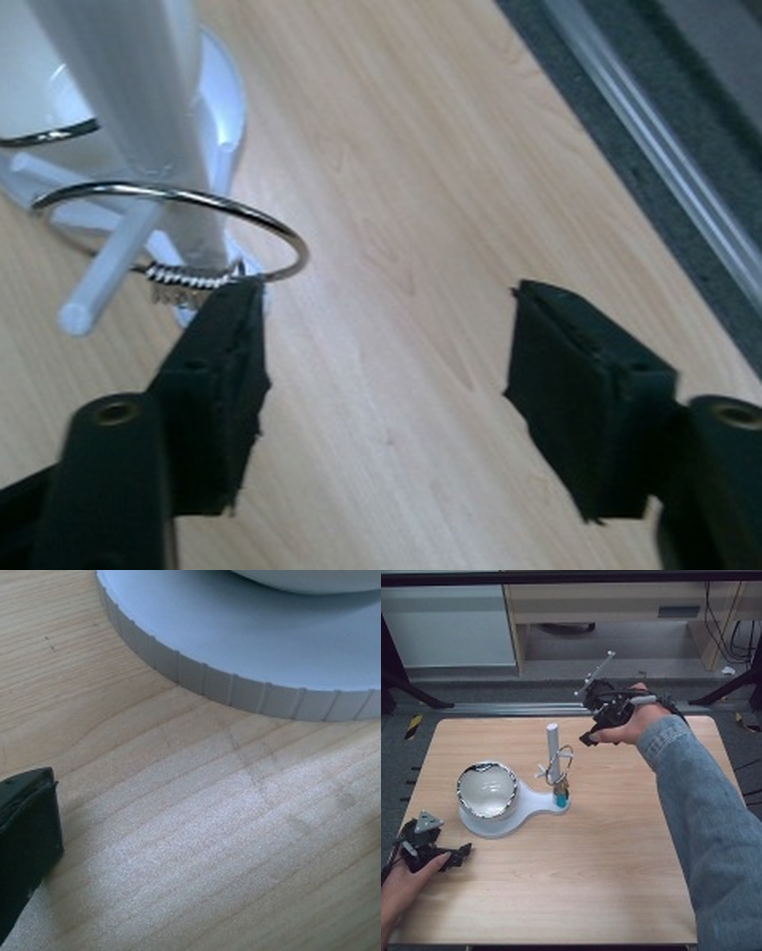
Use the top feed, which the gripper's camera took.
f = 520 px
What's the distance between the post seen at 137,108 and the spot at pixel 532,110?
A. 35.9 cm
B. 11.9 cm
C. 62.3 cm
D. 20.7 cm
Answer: A
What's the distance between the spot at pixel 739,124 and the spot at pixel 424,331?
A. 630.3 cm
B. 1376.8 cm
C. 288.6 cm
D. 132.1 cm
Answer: D
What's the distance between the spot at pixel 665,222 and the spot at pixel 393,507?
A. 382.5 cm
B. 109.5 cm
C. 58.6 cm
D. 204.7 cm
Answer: B
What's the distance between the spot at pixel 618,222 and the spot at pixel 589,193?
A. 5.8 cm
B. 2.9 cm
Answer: B
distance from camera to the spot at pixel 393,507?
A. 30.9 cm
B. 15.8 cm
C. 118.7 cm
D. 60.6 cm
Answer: A
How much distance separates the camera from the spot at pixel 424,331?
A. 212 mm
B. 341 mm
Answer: B
